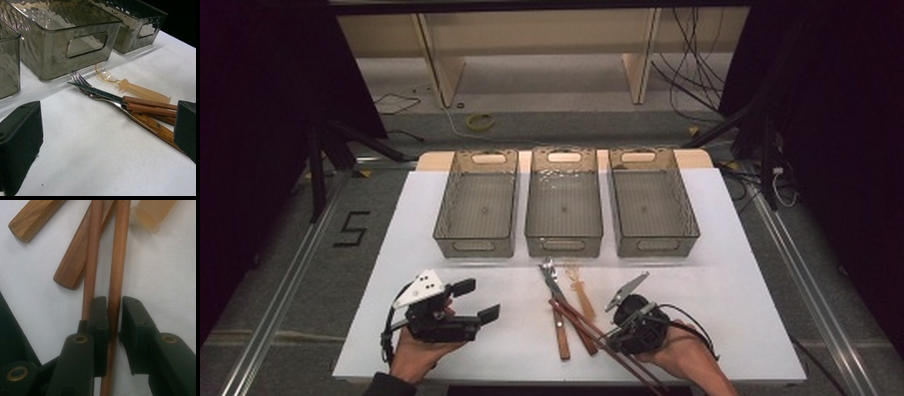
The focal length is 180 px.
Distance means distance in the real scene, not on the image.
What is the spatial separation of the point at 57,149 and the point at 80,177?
0.122 feet

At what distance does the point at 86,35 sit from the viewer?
0.812 ft

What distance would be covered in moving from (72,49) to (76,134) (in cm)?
13.4

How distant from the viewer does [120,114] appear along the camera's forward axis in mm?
243

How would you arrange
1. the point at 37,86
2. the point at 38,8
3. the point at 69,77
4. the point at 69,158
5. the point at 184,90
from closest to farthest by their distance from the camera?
the point at 69,158 < the point at 37,86 < the point at 69,77 < the point at 184,90 < the point at 38,8

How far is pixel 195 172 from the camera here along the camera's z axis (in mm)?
203

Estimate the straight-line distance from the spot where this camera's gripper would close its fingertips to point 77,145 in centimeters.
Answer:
9.4

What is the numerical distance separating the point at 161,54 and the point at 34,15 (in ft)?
1.030

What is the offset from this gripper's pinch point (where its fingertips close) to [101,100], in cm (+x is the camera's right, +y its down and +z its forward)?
(-0.2, -0.4, 14.0)

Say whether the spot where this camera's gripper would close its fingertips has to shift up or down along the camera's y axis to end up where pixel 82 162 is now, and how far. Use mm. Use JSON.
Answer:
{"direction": "down", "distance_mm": 57}

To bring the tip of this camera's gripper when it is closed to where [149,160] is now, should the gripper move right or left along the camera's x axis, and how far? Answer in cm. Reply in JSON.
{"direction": "right", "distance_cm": 5.1}

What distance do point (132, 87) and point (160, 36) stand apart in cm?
32.8

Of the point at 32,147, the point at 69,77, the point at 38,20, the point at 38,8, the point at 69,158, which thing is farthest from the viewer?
the point at 38,8

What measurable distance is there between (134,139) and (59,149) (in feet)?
0.299

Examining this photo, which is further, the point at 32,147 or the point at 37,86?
the point at 37,86

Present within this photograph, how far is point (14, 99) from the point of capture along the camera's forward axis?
0.215m

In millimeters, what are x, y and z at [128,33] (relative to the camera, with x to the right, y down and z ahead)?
(60, -127, 347)

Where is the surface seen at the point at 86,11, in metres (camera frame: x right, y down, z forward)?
(-0.023, -0.170, 0.344)

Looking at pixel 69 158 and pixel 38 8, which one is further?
pixel 38 8

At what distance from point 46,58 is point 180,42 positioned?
1.479 feet

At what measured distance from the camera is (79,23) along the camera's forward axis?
367 millimetres

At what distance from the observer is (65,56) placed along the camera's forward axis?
9.69 inches

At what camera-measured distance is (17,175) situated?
70 millimetres

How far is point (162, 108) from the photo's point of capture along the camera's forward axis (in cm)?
23.3

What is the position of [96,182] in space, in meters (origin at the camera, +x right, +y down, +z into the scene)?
(-0.002, 0.080, 0.166)

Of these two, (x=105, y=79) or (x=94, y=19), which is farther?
(x=94, y=19)

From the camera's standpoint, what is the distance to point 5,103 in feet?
0.678
